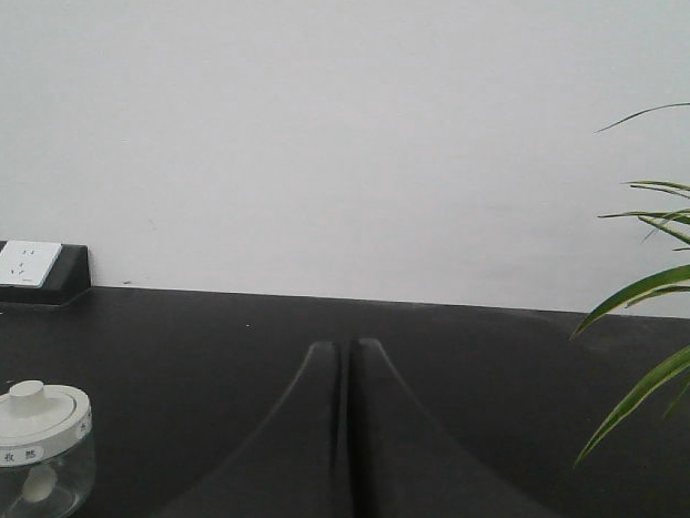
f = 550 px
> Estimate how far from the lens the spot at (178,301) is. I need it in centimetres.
~83.9 centimetres
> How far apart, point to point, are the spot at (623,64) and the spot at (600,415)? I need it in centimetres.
~49.9 centimetres
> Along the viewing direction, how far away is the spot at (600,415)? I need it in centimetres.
~60.5 centimetres
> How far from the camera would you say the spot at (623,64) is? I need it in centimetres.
~78.8 centimetres
